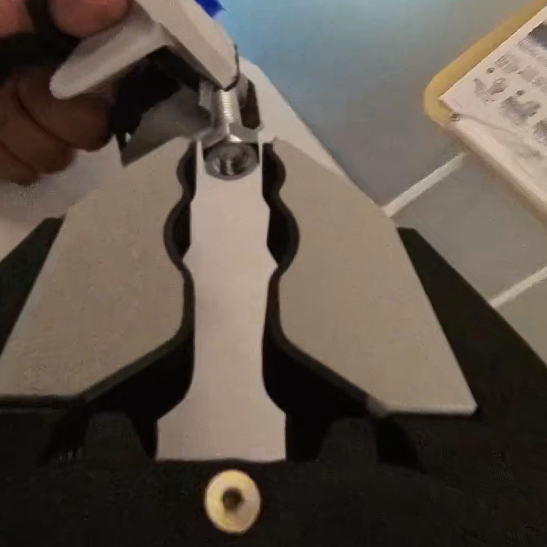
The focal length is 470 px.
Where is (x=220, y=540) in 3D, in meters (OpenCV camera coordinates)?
(-0.006, 0.025, 0.052)

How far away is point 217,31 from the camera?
144 mm

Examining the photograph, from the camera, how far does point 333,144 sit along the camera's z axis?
0.704 metres

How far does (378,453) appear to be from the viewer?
0.072 meters

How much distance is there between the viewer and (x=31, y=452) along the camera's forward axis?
59mm

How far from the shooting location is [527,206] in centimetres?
46.7

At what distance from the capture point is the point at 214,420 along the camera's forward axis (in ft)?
0.769

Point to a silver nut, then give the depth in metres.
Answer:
(229, 159), 0.136 metres

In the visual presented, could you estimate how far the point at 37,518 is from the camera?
5.1 centimetres

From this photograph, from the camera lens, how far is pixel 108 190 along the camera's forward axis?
9.6 centimetres
